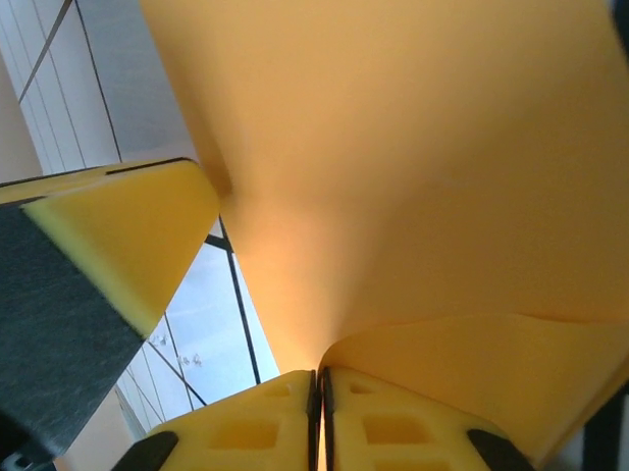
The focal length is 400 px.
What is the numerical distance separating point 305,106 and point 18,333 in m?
0.07

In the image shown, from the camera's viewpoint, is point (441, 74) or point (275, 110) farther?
point (275, 110)

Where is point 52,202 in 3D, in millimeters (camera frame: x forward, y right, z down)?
(74, -49, -6)

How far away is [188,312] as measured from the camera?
0.18m

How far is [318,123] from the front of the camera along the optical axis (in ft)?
0.25

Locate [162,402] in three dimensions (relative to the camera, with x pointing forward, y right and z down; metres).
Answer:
(0.317, -0.121, 0.133)

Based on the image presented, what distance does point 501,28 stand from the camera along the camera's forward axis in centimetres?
4.6

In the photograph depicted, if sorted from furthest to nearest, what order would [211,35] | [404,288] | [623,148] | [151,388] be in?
[151,388], [211,35], [404,288], [623,148]

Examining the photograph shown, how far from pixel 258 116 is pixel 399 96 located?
41 mm

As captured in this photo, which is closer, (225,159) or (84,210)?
(84,210)

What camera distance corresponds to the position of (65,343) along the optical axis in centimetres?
8.1

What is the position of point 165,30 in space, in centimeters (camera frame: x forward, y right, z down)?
(11.4, -4.2, -5.8)

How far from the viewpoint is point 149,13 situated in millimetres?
119

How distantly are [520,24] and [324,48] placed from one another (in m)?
0.03

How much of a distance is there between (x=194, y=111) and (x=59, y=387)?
0.251 feet

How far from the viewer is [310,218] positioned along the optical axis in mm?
88

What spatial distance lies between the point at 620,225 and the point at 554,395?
25mm

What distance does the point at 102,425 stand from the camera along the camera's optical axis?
644 mm

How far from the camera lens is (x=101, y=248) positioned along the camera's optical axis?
79 mm

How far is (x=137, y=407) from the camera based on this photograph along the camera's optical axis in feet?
1.56

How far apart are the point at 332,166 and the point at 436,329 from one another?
0.115 ft

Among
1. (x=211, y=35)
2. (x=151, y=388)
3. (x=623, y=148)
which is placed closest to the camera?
(x=623, y=148)

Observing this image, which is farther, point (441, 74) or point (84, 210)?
point (84, 210)
